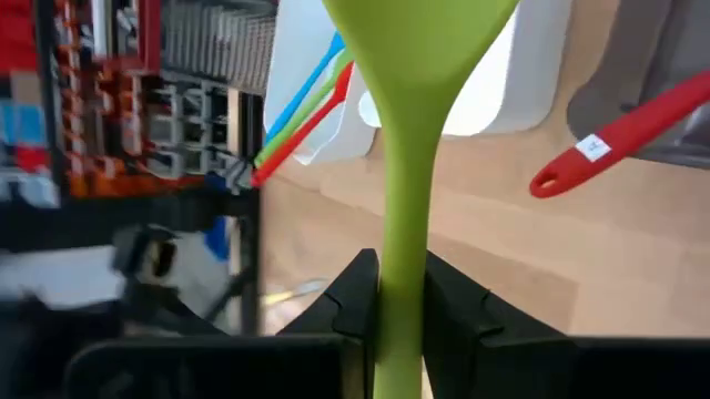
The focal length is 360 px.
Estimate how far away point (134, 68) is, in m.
0.470
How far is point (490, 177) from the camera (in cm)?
31.4
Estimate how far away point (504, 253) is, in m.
0.307
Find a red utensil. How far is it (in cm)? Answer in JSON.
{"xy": [621, 140], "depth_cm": 16.4}
